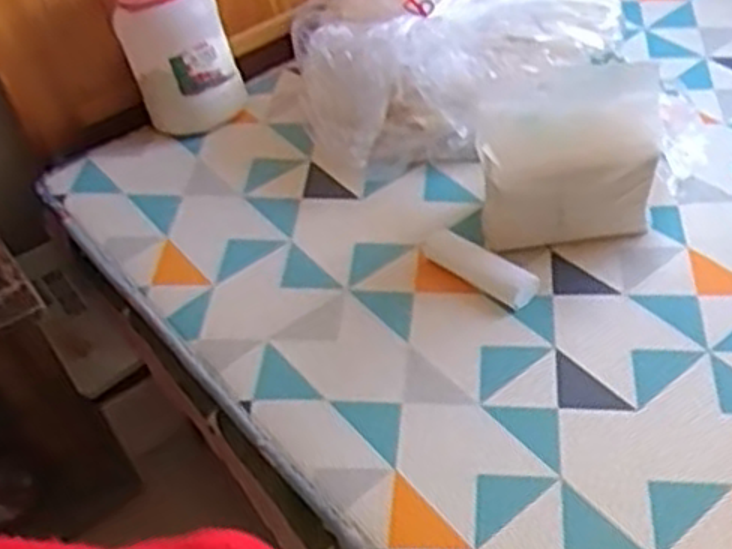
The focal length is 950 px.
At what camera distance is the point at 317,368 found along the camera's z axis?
131.6 cm

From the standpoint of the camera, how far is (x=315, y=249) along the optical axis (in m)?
1.478

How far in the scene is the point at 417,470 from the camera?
117.1 centimetres

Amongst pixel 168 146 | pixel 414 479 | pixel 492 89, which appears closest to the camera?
pixel 414 479

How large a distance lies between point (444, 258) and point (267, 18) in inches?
30.00

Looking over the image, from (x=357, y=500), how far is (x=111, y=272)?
61.4 cm

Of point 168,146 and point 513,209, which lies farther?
point 168,146

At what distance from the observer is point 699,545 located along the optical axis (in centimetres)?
102.9

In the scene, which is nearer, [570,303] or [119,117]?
[570,303]

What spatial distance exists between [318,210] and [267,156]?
0.492 ft

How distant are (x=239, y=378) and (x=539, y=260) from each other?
46.3cm

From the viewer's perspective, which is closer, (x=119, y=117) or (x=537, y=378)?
(x=537, y=378)

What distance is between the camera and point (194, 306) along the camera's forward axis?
1.416m

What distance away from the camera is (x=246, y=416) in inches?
50.81

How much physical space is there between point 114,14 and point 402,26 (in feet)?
1.474

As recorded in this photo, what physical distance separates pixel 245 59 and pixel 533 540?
1144 mm

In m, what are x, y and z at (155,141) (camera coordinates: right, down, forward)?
(-0.359, -0.230, 1.702)

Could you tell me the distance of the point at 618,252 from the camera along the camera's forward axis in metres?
1.376

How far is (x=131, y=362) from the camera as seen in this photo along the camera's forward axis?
5.298 ft

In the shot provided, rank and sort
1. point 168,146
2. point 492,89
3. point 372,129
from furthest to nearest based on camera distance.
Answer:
point 168,146
point 372,129
point 492,89

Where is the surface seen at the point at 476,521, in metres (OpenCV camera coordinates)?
(0.129, 0.287, 1.105)

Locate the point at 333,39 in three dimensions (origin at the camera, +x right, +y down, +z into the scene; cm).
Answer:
(-5.2, -39.6, 162.6)

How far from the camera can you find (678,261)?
1335mm
